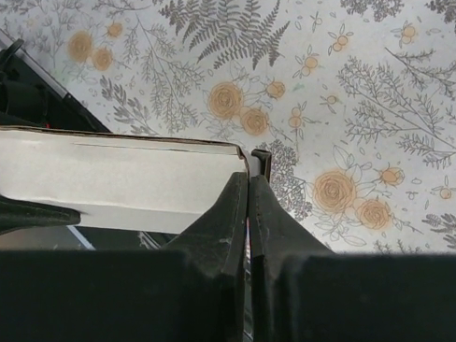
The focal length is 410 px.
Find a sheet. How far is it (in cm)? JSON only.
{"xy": [400, 43], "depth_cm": 37.5}
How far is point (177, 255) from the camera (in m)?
0.04
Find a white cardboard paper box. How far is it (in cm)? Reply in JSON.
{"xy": [141, 183], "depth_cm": 15.7}
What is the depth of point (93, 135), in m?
0.16
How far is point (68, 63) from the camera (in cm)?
51.4
